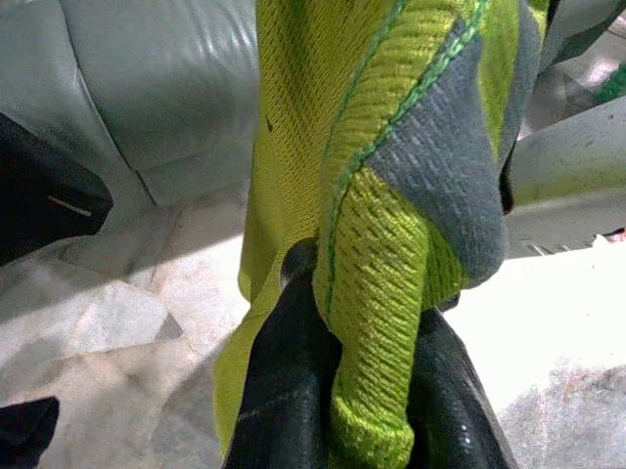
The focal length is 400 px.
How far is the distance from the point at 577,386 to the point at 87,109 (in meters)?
1.04

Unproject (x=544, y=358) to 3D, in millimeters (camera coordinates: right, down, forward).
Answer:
(501, 273, 857)

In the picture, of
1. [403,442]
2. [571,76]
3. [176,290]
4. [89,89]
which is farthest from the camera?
[571,76]

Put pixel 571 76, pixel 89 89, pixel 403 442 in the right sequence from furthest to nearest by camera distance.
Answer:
pixel 571 76, pixel 89 89, pixel 403 442

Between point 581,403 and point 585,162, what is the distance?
2.672 ft

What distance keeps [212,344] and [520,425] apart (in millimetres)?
643

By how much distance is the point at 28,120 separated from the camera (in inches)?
18.06

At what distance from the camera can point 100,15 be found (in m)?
0.52

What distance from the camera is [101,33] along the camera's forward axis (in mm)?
507

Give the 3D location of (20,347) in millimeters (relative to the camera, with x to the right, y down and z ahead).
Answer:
(-544, 208, 711)

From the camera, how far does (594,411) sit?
82.0 cm

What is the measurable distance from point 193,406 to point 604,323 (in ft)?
2.99

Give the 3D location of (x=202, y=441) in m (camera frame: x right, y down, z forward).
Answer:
(-0.190, 0.346, 0.650)

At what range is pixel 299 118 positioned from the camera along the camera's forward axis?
0.302ft

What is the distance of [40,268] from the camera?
0.78 m

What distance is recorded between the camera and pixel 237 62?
0.53m

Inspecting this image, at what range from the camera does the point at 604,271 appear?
0.95 m

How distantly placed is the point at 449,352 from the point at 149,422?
0.73 metres

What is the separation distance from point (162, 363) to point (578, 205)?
679 mm

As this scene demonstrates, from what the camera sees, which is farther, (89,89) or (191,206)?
(191,206)

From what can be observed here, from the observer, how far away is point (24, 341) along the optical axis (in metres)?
0.72

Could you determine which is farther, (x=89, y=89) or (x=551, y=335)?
(x=551, y=335)
